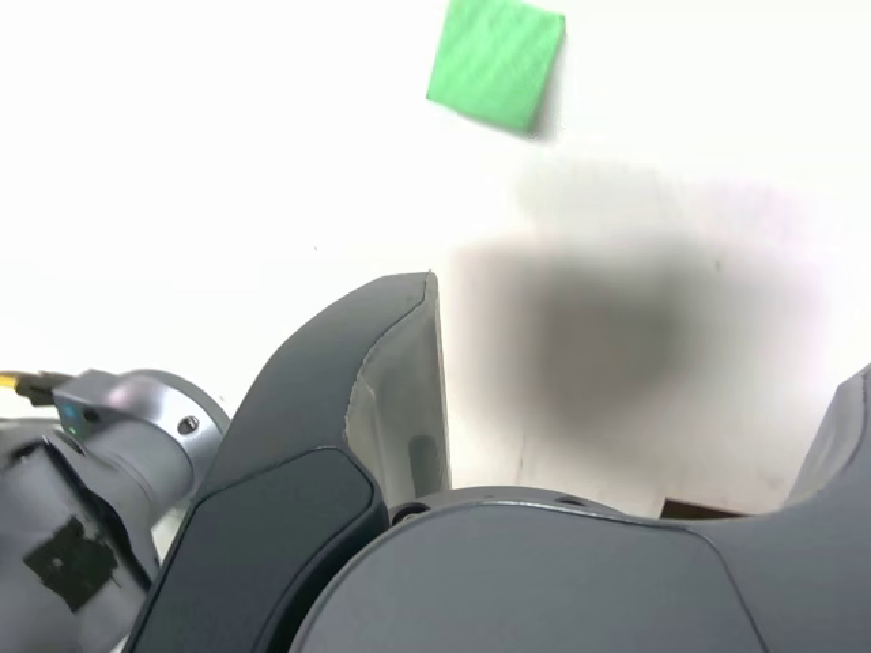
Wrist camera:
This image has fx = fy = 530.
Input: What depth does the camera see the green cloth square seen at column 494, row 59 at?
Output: 18.4 centimeters
